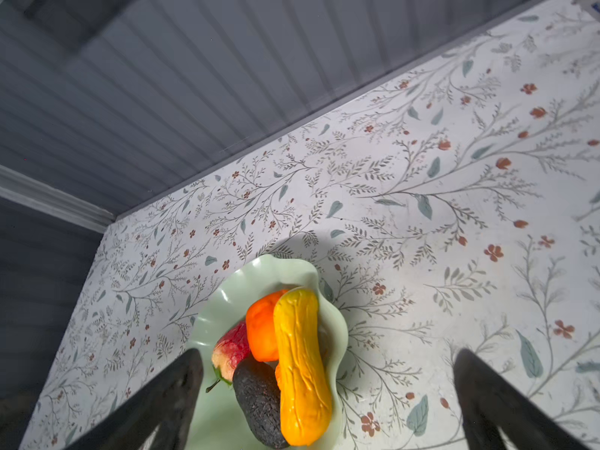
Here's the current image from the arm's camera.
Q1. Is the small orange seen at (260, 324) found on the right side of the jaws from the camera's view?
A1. nope

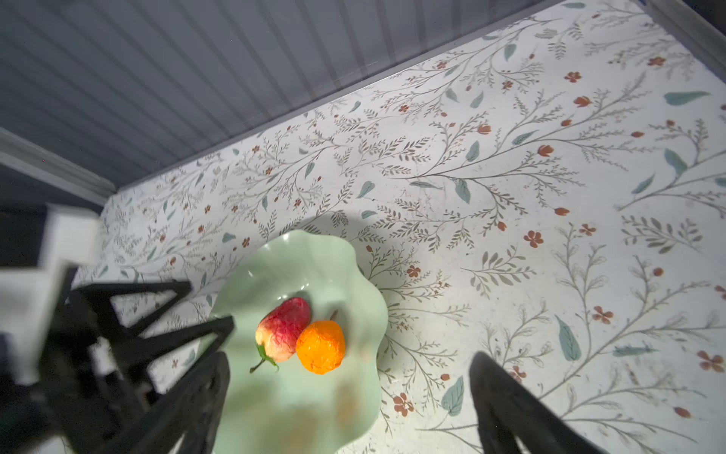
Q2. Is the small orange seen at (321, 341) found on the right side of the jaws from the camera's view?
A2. nope

